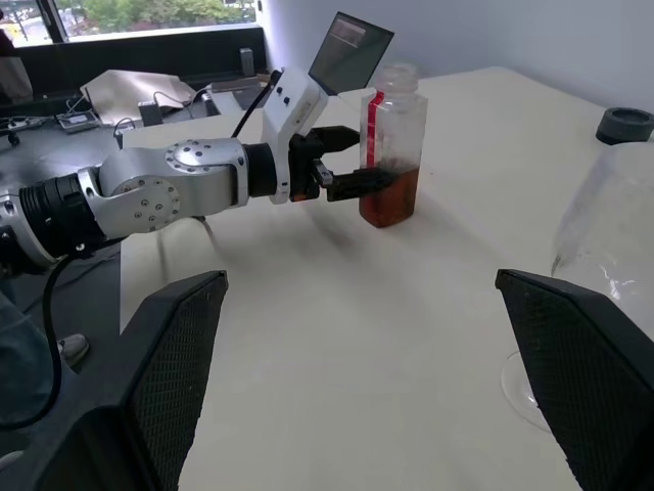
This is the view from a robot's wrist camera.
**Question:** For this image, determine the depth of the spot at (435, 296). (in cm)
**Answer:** About 34.5 cm from the camera.

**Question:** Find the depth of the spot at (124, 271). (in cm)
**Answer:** 38.7 cm, roughly.

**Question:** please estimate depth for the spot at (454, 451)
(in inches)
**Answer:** Maybe 9.7 in.

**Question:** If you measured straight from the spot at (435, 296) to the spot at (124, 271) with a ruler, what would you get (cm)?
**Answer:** The distance is about 29.3 cm.

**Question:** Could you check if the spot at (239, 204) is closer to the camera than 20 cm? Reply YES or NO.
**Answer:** NO

